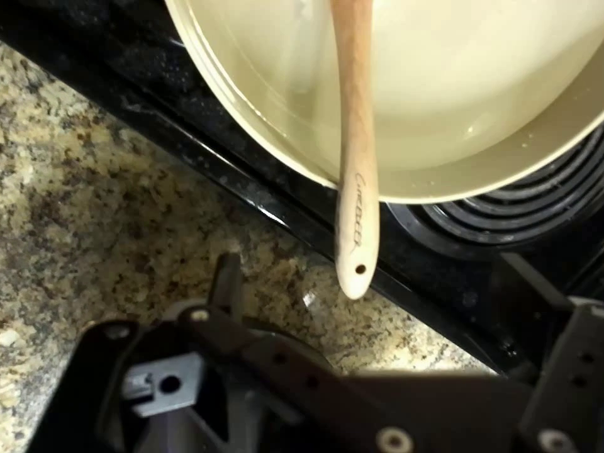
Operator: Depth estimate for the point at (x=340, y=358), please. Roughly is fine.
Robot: Roughly 45 centimetres from the viewpoint.
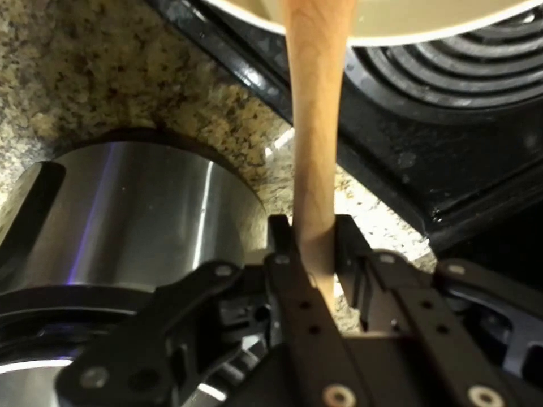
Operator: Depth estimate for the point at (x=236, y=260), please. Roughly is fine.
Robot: Roughly 32 centimetres from the viewpoint.
